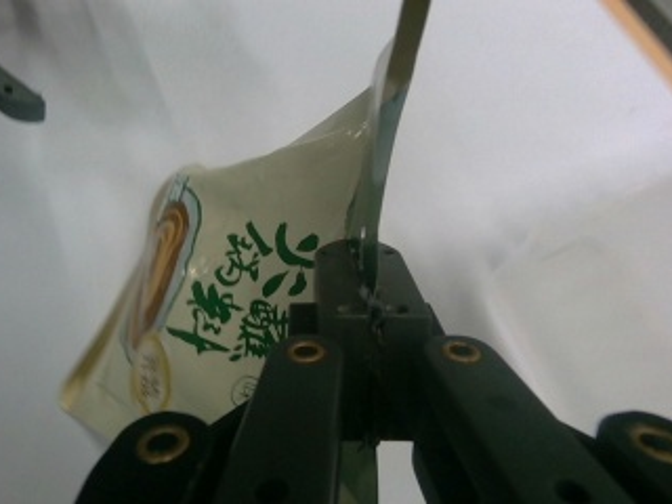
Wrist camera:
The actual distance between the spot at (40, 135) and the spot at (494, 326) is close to 0.26 m.
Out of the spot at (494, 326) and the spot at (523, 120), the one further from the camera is the spot at (523, 120).
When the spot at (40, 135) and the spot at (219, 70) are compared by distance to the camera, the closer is the spot at (40, 135).
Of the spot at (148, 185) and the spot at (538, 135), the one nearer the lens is the spot at (148, 185).
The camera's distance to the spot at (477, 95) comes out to 0.32 m.
